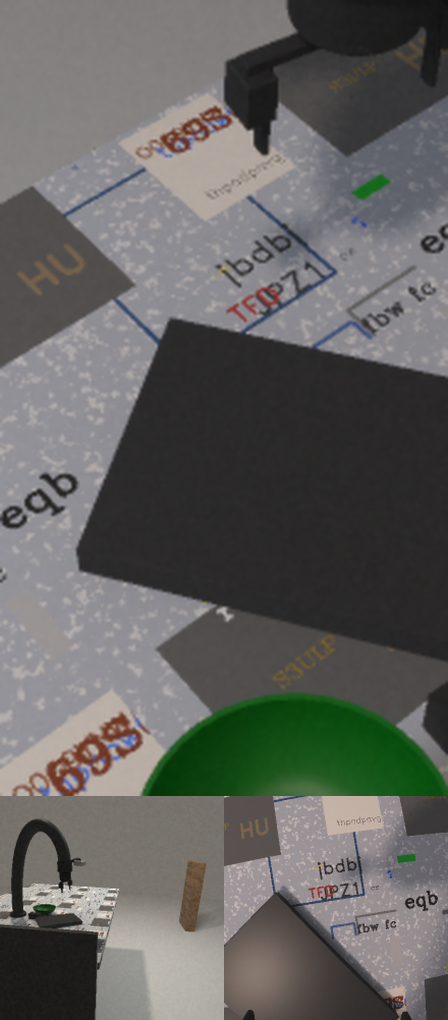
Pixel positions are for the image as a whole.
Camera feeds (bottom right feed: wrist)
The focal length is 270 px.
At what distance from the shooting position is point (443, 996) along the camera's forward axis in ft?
1.112

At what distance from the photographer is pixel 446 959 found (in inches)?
13.16

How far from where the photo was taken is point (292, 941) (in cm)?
30.5

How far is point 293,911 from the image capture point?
30.3cm

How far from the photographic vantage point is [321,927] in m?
0.326

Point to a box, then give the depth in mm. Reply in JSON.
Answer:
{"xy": [294, 984], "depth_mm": 310}
